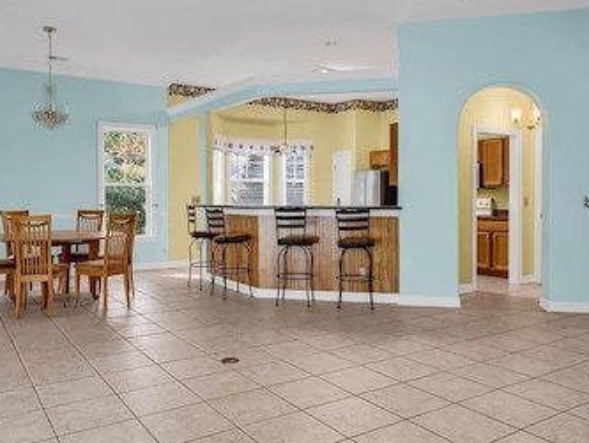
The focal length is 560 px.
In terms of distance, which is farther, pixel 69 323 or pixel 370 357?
pixel 69 323

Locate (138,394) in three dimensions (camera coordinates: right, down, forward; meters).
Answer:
(-0.91, 1.00, 3.27)

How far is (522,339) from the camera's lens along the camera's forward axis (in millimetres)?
4588

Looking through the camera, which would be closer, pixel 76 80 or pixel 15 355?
pixel 15 355

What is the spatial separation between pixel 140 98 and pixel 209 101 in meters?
1.40

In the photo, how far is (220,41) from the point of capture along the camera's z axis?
6.37 m

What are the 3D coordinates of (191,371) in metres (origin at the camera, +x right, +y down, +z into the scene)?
(-0.68, 0.97, 3.69)

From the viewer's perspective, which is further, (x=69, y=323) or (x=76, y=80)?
(x=76, y=80)

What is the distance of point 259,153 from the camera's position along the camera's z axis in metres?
9.90

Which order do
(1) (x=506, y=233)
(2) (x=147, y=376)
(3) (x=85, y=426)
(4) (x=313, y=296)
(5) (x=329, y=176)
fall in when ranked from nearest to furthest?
1. (3) (x=85, y=426)
2. (2) (x=147, y=376)
3. (4) (x=313, y=296)
4. (1) (x=506, y=233)
5. (5) (x=329, y=176)

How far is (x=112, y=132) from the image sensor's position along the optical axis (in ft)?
27.0

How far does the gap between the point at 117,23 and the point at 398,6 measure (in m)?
2.86

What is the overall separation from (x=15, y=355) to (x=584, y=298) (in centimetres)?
504

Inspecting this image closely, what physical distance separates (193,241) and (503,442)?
6.32m

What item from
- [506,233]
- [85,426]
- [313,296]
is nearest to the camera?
[85,426]

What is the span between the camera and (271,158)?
10161mm

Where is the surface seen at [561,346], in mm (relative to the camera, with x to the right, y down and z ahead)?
(2016, 937, 4374)

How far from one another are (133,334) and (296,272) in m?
2.20

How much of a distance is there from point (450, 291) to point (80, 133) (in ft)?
17.9

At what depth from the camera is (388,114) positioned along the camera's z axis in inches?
395

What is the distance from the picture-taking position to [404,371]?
3.74 m

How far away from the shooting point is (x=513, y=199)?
24.0 ft

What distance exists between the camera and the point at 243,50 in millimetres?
6780
